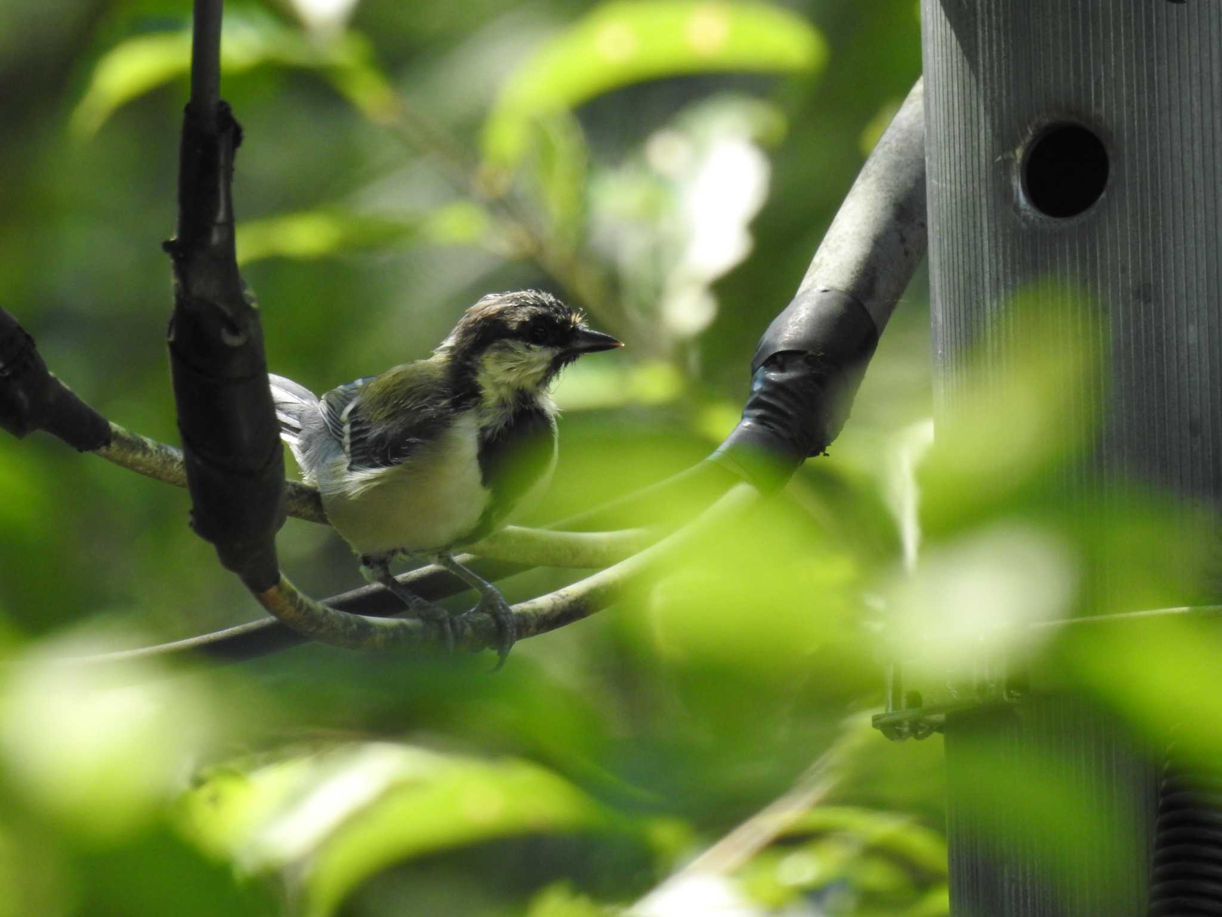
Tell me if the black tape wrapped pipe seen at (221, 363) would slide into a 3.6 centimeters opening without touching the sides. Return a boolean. True
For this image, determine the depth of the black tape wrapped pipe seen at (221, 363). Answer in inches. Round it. 21 inches.
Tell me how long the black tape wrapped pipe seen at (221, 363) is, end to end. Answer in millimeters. 117 millimeters.
